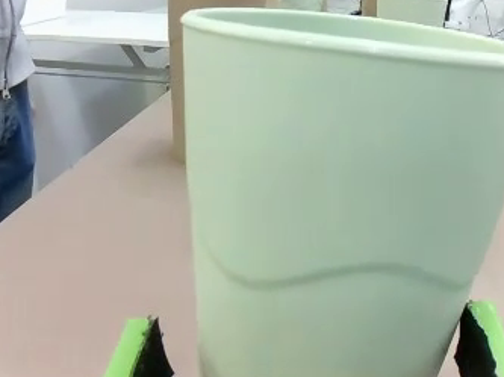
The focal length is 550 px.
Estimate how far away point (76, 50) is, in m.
1.397
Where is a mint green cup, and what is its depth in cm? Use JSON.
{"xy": [353, 141], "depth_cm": 8.8}
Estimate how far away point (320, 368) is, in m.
0.113
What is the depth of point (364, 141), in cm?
8.8
